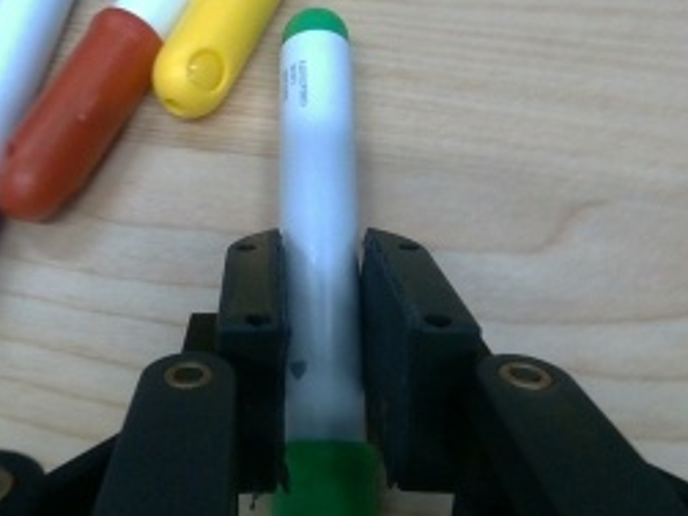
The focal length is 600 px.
<question>What's the depth to the spot at 634,327?
1: 16.8 cm
2: 12.0 cm
3: 8.5 cm
4: 6.1 cm</question>
<answer>2</answer>
<question>What's the depth to the spot at 670,456?
1: 18.4 cm
2: 11.2 cm</question>
<answer>2</answer>
<question>What's the depth to the spot at 360,48?
1: 26.4 cm
2: 14.0 cm</question>
<answer>2</answer>
